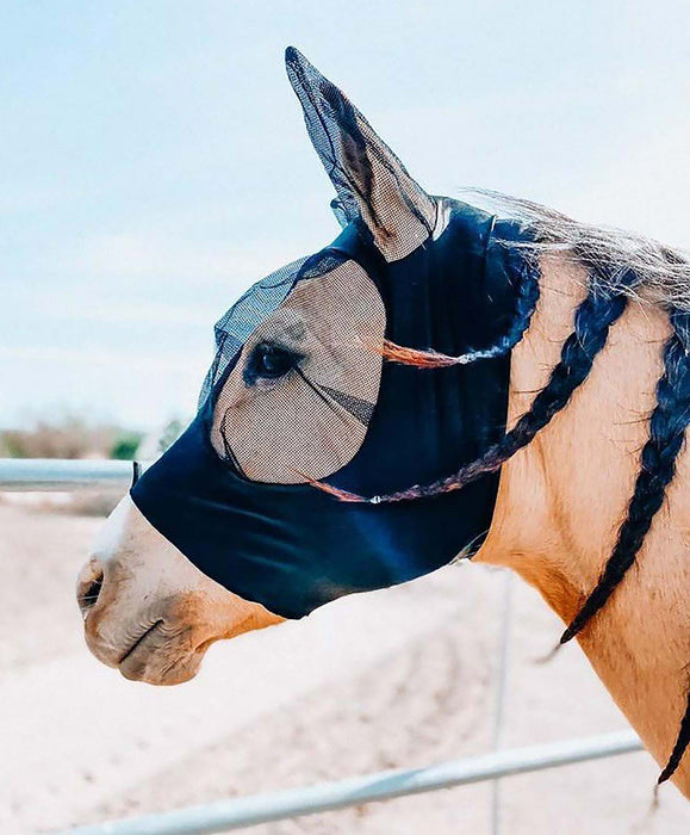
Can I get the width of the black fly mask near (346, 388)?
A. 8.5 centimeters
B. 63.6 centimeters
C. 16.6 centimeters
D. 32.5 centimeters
D
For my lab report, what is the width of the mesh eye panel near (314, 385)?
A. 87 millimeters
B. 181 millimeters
B
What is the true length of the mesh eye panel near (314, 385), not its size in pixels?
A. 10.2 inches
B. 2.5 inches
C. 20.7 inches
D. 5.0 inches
A
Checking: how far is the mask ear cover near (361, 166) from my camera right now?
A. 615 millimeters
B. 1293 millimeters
B
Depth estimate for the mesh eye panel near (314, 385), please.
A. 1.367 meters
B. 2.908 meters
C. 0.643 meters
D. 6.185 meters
A
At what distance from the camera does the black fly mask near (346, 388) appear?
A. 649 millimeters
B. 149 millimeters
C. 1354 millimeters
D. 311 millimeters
C
